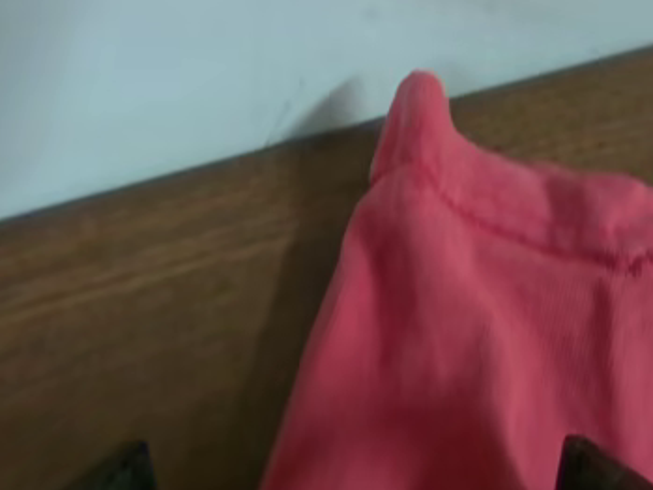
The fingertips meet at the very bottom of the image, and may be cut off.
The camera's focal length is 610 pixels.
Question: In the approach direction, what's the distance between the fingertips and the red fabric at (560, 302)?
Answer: Ignoring sideways offset, the red fabric at (560, 302) is ahead of the fingertips along the gripper's axis by 3.9cm.

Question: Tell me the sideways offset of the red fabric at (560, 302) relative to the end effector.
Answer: Seen from the wrist camera, the red fabric at (560, 302) is offset from the fingertips by 4.3cm right.

